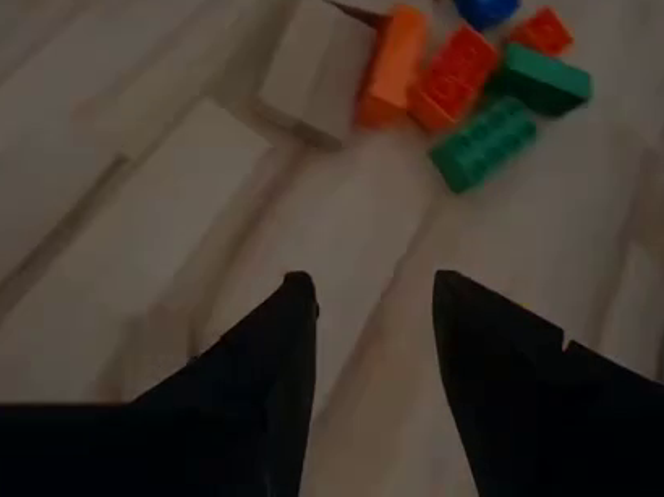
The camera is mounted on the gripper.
### Would packing the green brick at (485,143) away shrink the tally of items right of the gripper in the camera's view?
A. yes
B. no
A. yes

### Once the picture is rotated 180 degrees, which would have the larger top-origin y pixel value, the tan wooden block at (326,44) or the green brick at (485,143)?
A. the tan wooden block
B. the green brick
A. the tan wooden block

### If the green brick at (485,143) were knocked straight sideways toward the farther of the photo's left and right edges, which edge would it head for, left or right?
A. right
B. left
B. left

### With pixel rows counted downward from the top edge, which has the larger row number, the small orange brick at (402,34) or the green brick at (485,143)?
A. the small orange brick
B. the green brick
B. the green brick

